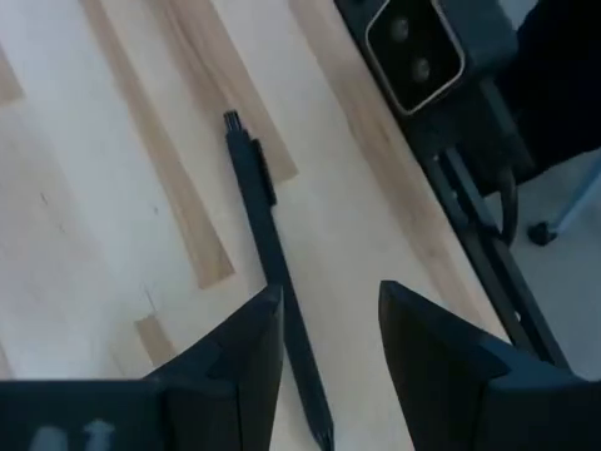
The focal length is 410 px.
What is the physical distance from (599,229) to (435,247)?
1.19 m

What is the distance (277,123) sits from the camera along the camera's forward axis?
17.3 centimetres

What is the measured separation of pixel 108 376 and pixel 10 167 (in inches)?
3.36

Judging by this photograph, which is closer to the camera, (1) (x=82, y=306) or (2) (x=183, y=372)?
(2) (x=183, y=372)

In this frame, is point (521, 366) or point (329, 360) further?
point (329, 360)

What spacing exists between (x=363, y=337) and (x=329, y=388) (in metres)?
0.03

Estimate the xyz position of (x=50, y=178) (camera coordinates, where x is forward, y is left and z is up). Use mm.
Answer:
(150, 94, 18)

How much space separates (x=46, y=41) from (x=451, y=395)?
18.2cm

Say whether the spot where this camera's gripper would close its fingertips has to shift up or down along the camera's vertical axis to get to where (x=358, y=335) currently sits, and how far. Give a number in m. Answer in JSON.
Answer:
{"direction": "down", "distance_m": 0.025}

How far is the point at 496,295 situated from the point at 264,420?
0.14 metres

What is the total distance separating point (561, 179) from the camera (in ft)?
3.62

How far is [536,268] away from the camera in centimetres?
104.5

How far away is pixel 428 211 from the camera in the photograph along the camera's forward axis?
183 mm

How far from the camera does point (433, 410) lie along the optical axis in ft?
0.24

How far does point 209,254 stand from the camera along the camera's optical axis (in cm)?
15.9

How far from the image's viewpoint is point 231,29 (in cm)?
17.4

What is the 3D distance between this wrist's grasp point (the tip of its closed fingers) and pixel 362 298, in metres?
0.06

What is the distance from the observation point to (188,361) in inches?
2.51

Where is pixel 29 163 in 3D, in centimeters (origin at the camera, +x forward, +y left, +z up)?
(14.9, 10.2, 2.3)

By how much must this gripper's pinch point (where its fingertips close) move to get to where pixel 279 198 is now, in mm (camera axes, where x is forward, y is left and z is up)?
(59, 16, 31)

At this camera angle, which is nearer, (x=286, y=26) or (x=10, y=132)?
(x=10, y=132)

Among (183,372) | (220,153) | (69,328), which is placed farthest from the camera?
(220,153)

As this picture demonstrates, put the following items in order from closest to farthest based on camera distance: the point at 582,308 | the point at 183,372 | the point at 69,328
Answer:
the point at 183,372, the point at 69,328, the point at 582,308

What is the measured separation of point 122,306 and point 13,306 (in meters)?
0.04

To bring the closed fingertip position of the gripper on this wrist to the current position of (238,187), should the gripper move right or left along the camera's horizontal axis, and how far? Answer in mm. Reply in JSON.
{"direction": "left", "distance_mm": 33}

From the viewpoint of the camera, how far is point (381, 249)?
0.575 ft

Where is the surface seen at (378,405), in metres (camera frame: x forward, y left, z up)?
(0.166, -0.032, -0.074)
